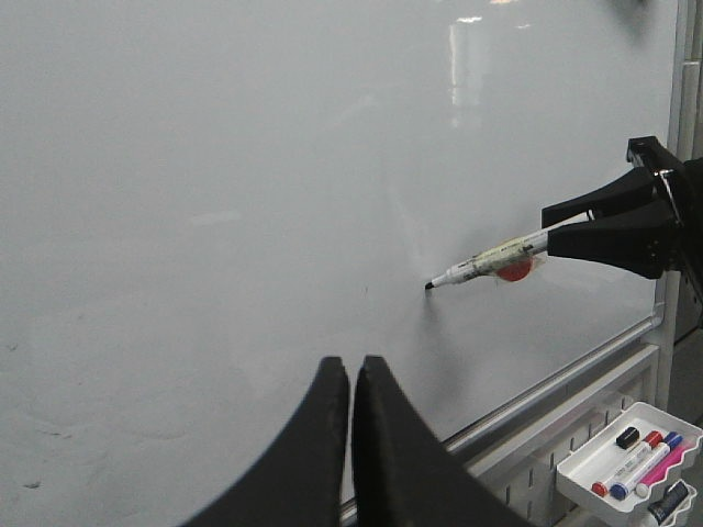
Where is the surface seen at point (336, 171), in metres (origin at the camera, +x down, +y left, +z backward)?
(-0.046, 0.010, -0.352)

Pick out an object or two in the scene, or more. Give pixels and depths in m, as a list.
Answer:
- marker (489, 265): 0.390 m

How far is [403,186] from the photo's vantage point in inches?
15.37

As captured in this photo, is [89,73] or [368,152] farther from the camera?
[368,152]

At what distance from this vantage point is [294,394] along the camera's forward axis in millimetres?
362

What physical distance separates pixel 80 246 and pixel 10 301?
3.8cm

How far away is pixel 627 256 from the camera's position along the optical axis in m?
0.349

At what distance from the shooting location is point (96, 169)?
0.869 ft

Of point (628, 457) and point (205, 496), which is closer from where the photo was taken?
point (205, 496)

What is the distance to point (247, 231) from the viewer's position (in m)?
0.319

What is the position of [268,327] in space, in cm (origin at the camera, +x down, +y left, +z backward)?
(5.4, 5.2, -34.0)

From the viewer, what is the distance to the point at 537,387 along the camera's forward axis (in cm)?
55.6

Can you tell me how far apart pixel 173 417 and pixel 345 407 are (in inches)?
9.94

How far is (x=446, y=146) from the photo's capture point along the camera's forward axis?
16.18 inches

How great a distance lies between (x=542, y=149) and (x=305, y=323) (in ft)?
0.904

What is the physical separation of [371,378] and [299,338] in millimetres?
262

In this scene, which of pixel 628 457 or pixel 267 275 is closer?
pixel 267 275

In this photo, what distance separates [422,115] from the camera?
15.41 inches
